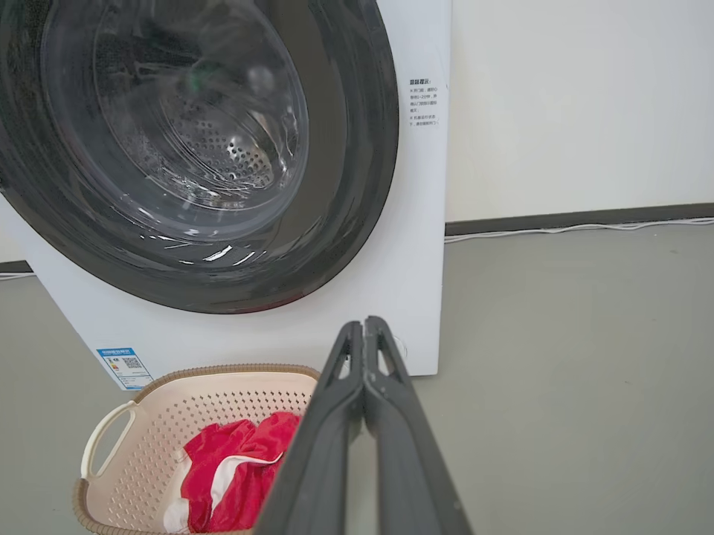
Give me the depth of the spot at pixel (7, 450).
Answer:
It's 0.671 meters away.
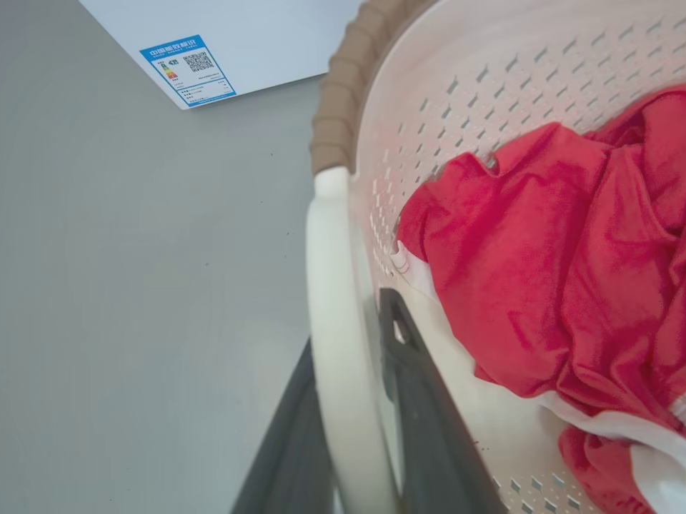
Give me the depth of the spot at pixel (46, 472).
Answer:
It's 0.480 meters away.
